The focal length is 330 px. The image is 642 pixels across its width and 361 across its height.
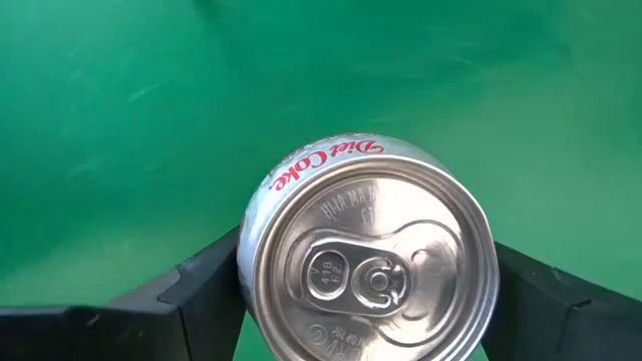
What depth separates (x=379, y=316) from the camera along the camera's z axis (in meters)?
0.077

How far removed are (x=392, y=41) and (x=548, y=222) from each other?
0.175 metres

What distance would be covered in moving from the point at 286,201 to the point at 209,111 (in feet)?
0.585

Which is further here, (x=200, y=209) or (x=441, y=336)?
(x=200, y=209)

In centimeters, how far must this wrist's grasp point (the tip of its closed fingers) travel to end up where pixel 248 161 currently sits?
14.0

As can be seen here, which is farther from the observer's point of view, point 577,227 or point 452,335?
point 577,227

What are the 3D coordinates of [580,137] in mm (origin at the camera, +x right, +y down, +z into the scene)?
(191, -34, 240)

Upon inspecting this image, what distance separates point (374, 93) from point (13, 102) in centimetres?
25.2

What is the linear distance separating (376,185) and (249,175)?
0.164 meters

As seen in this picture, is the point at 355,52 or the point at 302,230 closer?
the point at 302,230

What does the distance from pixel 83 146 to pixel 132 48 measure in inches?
3.03

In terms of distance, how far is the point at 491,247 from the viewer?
0.260 ft

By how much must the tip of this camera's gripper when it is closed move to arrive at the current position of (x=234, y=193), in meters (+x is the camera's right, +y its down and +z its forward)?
(-0.073, -0.013, 0.119)

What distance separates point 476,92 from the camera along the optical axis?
0.241m

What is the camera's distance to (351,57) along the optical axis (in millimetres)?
234

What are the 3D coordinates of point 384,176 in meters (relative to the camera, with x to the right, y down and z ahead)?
(0.015, -0.002, 0.079)

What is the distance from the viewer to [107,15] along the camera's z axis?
0.742ft

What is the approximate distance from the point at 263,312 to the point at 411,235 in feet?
0.128

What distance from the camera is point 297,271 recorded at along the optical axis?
0.075m

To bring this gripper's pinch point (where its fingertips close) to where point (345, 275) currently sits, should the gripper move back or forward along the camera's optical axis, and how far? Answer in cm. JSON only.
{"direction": "back", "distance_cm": 3.4}

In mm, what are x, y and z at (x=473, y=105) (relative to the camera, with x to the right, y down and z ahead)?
(112, -58, 241)

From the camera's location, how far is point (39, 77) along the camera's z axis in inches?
8.82

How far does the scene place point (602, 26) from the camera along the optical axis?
0.797 ft

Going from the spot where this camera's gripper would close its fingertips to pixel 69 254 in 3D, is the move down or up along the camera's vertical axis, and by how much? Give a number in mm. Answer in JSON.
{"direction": "down", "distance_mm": 30}

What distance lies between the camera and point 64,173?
0.735 ft
